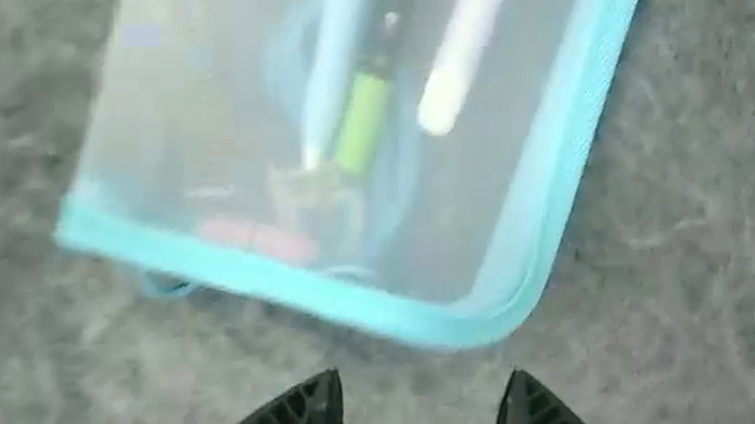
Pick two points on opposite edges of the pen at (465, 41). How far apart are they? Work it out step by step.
Real span ≈ 1.2 cm
Opposite edges: (444, 33), (483, 48)
Span in the image = √((483 − 444)² + (48 − 33)²) = 42 px
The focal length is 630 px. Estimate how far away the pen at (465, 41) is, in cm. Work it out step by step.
Depth = focal length × real span / span in the image = 630 × 1.2 / 42 = 18.0 cm
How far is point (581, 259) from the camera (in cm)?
20.4
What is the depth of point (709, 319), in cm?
21.1
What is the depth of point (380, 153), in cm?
19.4
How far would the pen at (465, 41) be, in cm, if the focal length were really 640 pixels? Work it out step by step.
Depth = focal length × real span / span in the image = 640 × 1.2 / 42 = 18.3 cm
